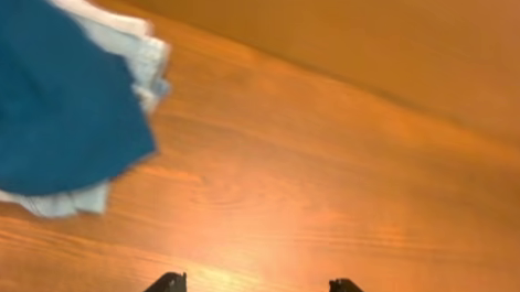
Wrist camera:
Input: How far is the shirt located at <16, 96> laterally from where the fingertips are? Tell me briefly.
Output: 0.226 meters left.
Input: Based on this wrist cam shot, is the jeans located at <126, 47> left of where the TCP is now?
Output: yes
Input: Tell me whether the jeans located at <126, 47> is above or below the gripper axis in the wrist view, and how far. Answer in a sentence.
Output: Offset is 0.008 meters up.
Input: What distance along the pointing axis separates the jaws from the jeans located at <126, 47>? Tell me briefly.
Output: 0.387 meters along the approach axis.
